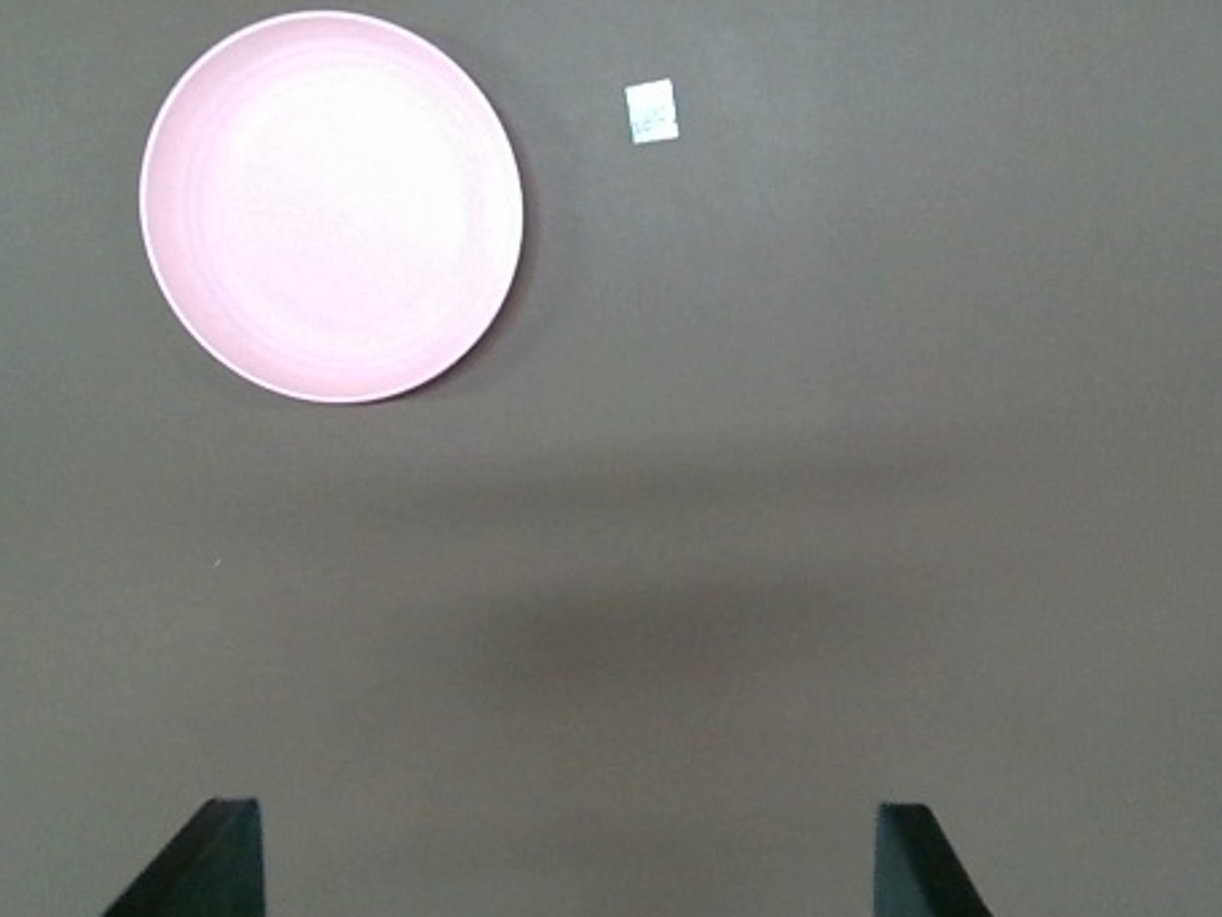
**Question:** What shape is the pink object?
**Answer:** The pink object is round.

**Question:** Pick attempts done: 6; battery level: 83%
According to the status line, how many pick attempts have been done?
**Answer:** 6 pick attempts have been done.

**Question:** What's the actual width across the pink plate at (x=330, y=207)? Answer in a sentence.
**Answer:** I'd say 197 mm.

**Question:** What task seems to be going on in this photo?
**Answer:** The gripper is open over a surface with a plate on it, perhaps about to pick something up, but the exact task isn't clear.

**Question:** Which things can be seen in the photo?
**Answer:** A pink plate, a small white tag and two dark gripper fingers are in view on a grey-brown surface.

